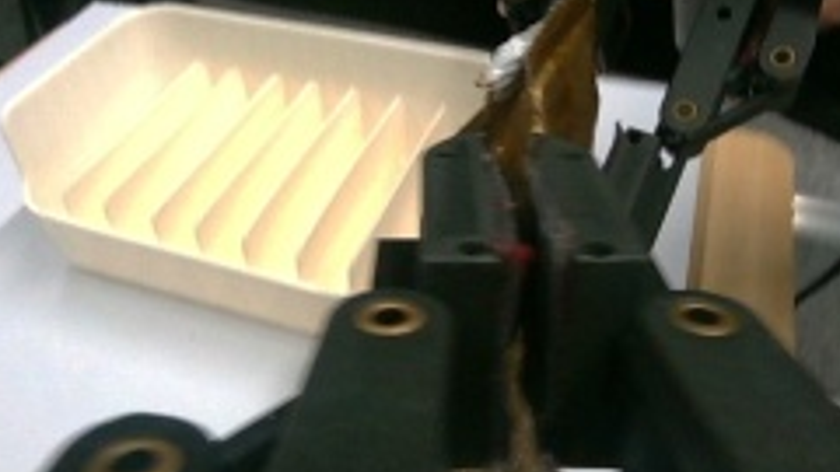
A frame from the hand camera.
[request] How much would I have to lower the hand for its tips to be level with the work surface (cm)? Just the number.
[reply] 22.6
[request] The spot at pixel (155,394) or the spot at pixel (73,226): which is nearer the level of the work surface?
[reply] spot at pixel (155,394)
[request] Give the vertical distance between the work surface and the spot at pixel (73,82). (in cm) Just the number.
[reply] 8.2
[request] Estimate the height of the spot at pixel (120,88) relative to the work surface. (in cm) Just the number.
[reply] 6.2
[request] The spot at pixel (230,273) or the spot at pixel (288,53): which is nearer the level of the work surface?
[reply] spot at pixel (230,273)
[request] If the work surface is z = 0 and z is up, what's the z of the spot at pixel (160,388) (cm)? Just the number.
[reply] 0.0
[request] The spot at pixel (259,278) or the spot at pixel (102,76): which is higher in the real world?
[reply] spot at pixel (102,76)
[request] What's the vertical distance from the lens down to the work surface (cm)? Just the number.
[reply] 30.6
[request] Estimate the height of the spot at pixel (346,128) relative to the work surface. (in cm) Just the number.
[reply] 5.5
